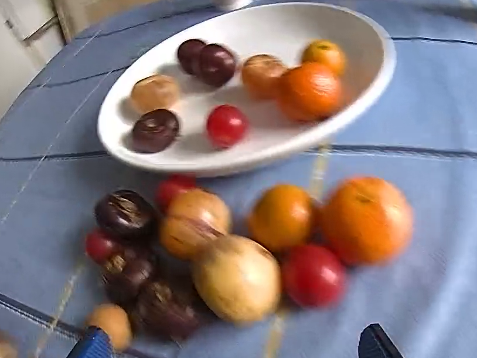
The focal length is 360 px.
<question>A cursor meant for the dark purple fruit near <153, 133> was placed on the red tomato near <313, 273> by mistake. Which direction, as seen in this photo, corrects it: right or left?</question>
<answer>left</answer>
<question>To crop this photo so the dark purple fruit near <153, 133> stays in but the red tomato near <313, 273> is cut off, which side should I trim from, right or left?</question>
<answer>right</answer>
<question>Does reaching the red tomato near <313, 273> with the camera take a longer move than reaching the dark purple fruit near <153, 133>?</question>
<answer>no</answer>
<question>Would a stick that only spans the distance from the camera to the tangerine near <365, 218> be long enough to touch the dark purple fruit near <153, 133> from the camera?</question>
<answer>no</answer>
